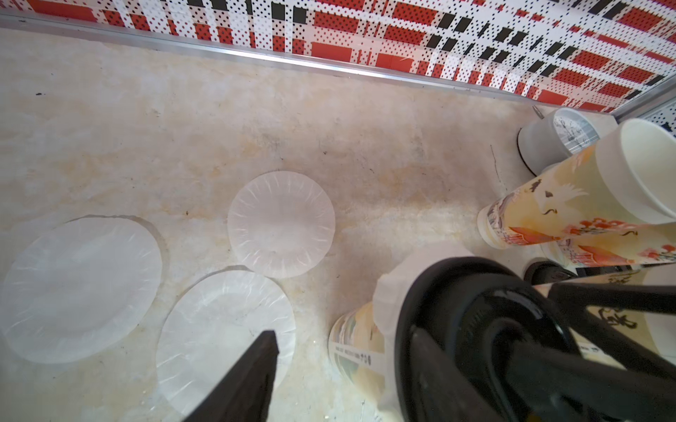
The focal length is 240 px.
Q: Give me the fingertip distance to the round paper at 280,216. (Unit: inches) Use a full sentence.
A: Distance from the claw tips to the round paper at 280,216 is estimated at 8 in.
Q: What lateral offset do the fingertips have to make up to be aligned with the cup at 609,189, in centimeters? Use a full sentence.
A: The TCP must translate sideways to align with the cup at 609,189, by 22 cm to the right.
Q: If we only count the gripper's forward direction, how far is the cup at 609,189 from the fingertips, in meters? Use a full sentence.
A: The fingertips would draw even with the cup at 609,189 after a forward move of 0.12 m.
